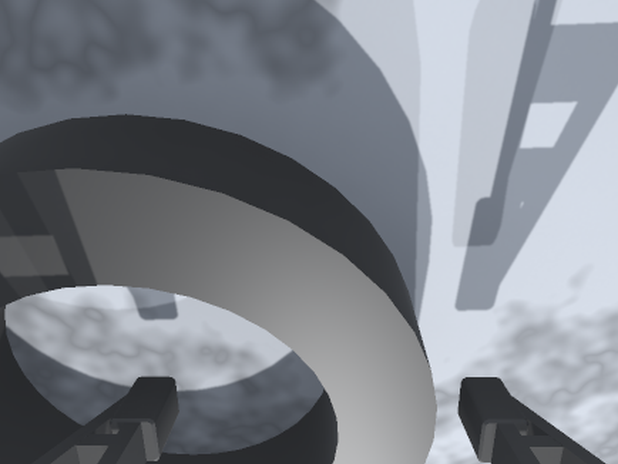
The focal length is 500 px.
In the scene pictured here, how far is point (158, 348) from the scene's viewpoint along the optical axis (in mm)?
115

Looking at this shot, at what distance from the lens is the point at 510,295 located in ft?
0.356

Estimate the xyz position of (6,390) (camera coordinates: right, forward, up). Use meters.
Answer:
(-0.070, 0.112, -0.037)

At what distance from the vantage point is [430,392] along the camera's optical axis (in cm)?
9.0

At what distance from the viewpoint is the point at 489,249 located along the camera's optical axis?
10.3 cm

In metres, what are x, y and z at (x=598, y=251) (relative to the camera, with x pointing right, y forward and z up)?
(0.060, 0.103, -0.004)

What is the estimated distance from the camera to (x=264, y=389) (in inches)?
4.83

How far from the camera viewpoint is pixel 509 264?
105 mm

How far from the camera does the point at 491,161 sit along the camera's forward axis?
9.4 centimetres

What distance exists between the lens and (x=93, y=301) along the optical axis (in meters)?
0.109

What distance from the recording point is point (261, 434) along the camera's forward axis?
13.1 cm

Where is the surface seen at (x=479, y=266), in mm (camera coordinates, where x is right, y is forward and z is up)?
(36, 105, -8)
